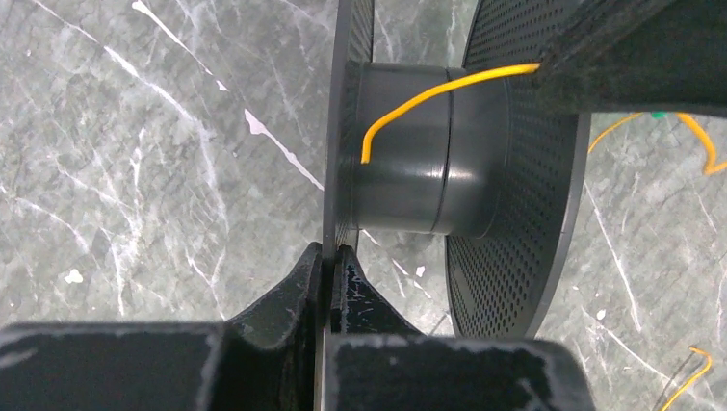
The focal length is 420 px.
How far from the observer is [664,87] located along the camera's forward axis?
8.7 centimetres

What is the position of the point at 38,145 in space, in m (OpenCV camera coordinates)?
(-0.243, -0.044, 0.298)

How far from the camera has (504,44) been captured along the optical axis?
17.0 cm

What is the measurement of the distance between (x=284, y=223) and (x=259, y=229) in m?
0.019

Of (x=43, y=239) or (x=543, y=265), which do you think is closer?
(x=543, y=265)

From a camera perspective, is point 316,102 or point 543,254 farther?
point 316,102

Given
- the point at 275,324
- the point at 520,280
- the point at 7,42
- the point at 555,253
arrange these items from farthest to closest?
the point at 7,42 > the point at 520,280 > the point at 555,253 > the point at 275,324

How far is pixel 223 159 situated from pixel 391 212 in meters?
0.171

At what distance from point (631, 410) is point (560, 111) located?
328 mm

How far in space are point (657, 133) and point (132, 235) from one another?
401mm

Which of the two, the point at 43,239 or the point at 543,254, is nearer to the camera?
the point at 543,254

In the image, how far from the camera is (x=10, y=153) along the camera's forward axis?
0.298 m

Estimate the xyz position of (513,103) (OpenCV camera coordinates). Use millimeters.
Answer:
(59, -40, 164)

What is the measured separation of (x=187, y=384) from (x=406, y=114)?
0.151m

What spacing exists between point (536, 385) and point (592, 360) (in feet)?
1.144

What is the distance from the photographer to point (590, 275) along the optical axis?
319mm

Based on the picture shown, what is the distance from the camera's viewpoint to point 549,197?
0.128 metres

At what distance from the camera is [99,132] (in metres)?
0.300

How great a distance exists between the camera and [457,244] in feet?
0.740

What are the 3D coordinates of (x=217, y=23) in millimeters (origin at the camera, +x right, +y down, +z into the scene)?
(-108, -134, 299)

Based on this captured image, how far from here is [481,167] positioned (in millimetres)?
170

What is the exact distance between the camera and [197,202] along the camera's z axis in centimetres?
30.5

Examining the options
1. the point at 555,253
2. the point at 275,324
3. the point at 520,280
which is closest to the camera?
the point at 275,324
